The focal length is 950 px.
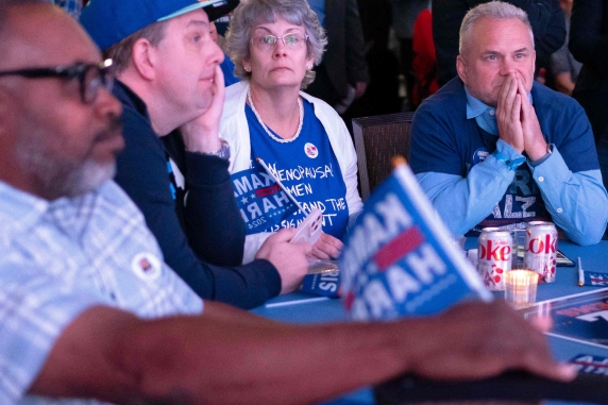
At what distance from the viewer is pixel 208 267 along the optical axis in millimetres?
1909

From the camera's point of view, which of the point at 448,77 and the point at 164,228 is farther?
the point at 448,77

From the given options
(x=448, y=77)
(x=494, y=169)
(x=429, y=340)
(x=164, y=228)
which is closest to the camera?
(x=429, y=340)

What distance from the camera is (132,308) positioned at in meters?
1.36

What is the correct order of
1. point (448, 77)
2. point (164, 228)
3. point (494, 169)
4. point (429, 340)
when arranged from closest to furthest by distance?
point (429, 340), point (164, 228), point (494, 169), point (448, 77)

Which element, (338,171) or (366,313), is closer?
(366,313)

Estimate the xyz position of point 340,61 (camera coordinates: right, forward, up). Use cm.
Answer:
(21, 532, 79)

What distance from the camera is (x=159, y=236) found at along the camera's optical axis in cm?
185

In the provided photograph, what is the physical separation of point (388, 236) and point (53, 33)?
0.55m

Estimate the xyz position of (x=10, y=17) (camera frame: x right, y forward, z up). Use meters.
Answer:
(-0.38, 1.26, 0.24)

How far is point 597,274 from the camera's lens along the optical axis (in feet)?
7.02

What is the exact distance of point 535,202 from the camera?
8.43 feet

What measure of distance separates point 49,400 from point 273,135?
1.58 metres

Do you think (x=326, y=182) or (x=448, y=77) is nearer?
(x=326, y=182)

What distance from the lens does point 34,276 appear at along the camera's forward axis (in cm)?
113

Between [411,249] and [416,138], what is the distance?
5.51 ft

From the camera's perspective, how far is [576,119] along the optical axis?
2627 millimetres

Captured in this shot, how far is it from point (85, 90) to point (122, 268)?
26cm

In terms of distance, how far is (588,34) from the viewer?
3.58 m

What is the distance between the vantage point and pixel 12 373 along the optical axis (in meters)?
1.08

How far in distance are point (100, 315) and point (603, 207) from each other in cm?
168

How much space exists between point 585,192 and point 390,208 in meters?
1.53

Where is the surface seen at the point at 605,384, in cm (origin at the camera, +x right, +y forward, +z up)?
(32, 100, -19)
